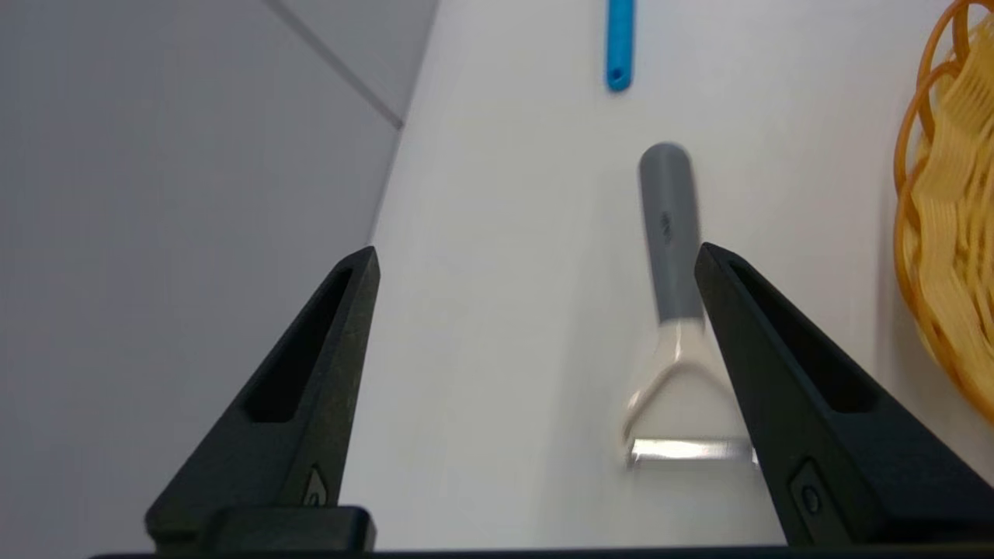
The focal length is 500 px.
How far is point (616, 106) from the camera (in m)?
0.28
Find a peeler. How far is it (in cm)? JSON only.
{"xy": [685, 354], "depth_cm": 22.1}
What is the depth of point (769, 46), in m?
0.25
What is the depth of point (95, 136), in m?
0.19
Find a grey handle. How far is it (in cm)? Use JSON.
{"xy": [668, 195], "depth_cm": 23.4}
